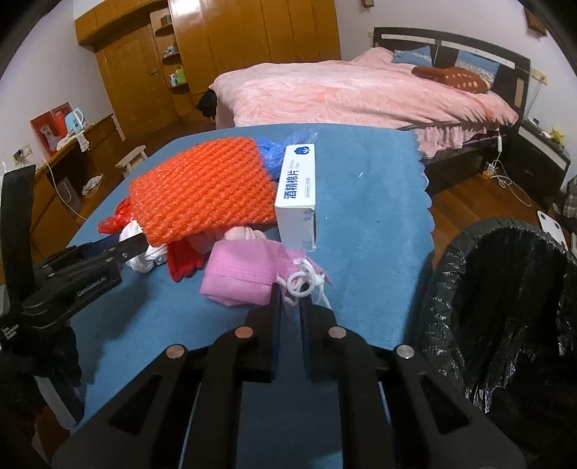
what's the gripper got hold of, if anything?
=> a pink cloth-like item with white bits
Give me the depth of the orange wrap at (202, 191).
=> 157mm.
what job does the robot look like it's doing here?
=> it seems to be clearing rubbish off the table, probably into the black bin.
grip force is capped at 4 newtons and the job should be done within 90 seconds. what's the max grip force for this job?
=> the grip force is capped at 4 newtons.
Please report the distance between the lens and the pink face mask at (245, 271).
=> 131mm.
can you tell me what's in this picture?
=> a robot's gripper works over a blue-covered table with a pile of colourful wrappers and a white box, with a black-lined bin to the right and a bed behind.
